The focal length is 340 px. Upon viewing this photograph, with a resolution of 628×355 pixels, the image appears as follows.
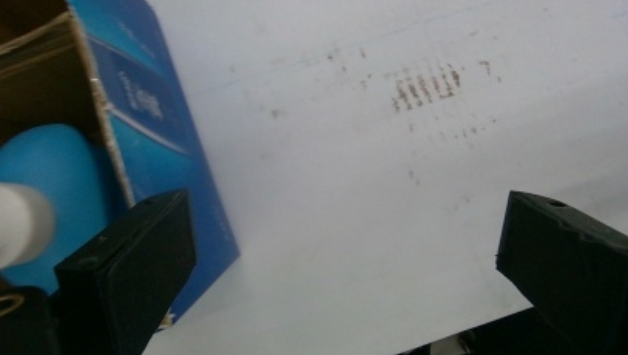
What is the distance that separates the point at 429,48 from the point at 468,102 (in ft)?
0.214

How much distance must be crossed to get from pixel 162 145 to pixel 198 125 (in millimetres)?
111

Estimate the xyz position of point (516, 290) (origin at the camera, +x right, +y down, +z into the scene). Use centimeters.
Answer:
(19.9, 11.2, 32.9)

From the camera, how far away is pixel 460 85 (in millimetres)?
329

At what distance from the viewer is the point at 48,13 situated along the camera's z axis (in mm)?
268

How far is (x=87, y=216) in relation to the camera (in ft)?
0.488

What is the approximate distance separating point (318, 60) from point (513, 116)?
20.0 cm

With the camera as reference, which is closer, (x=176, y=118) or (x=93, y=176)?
(x=93, y=176)

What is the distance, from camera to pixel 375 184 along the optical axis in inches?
12.73

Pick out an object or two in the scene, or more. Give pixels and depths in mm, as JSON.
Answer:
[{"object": "white cap", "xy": [11, 226], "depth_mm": 120}]

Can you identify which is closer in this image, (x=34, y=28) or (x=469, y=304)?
(x=34, y=28)

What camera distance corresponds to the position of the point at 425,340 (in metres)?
0.323

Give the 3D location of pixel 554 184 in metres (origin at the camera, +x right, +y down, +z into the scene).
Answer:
(0.239, 0.007, 0.332)

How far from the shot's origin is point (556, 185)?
0.332 metres

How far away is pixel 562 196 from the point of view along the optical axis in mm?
332

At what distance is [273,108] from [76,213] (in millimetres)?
204

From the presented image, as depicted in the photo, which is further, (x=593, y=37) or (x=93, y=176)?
(x=593, y=37)

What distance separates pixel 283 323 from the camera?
0.317m
